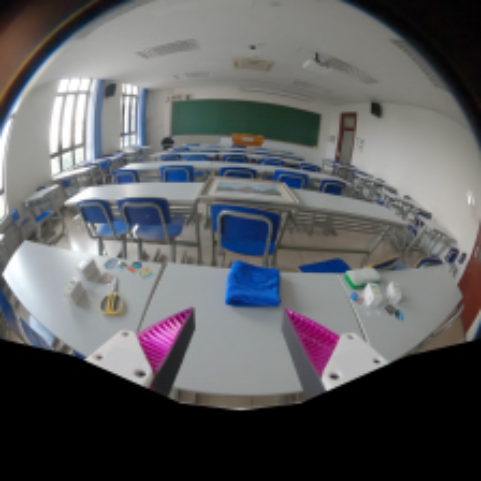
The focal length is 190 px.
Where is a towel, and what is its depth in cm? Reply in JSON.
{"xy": [254, 284], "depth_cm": 52.5}
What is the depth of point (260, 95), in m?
5.31
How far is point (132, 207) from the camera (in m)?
1.04
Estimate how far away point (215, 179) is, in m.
1.44
